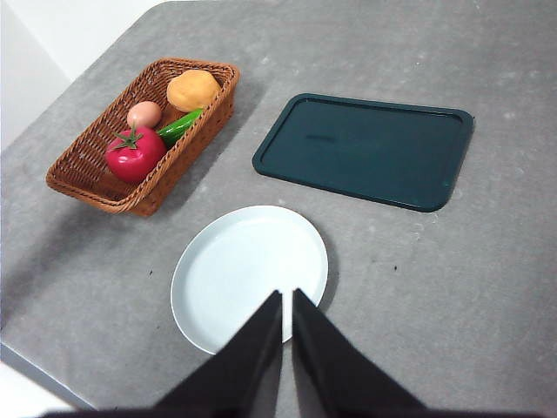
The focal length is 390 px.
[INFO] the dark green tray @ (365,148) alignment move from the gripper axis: Right by 10.7 centimetres; down by 4.4 centimetres.
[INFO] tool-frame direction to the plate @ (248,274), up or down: Down.
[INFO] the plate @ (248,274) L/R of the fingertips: Left.
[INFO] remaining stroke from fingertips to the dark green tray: 41.3 centimetres.
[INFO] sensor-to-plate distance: 45.7 centimetres.
